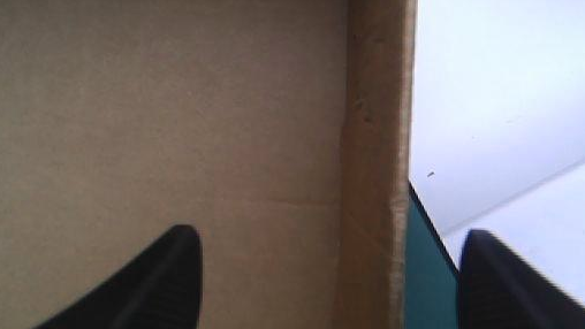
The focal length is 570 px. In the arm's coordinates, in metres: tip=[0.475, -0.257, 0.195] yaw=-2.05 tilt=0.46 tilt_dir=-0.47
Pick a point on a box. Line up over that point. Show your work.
Box: pixel (184, 40)
Spot straight below the gripper: (325, 221)
Error right in the picture ≈ -0.062 m
Error up in the picture ≈ 0.076 m
Picture right, in the arm's axes = (cos(yaw), sin(yaw)) = (cos(-2.05), sin(-2.05)) = (-0.461, -0.887)
Picture up, in the arm's axes = (-sin(yaw), cos(yaw)) = (0.887, -0.461)
Move = error right × picture right + error up × picture up = -0.062 × (-0.461, -0.887) + 0.076 × (0.887, -0.461) = (0.096, 0.020) m
Target = tip + move = (0.475, -0.257) + (0.096, 0.020) = (0.571, -0.237) m
Distance to move = √(0.096² + 0.020²) = 0.098 m
Lined up already (within 0.02 m)? 0.098 ≥ 0.02, so no
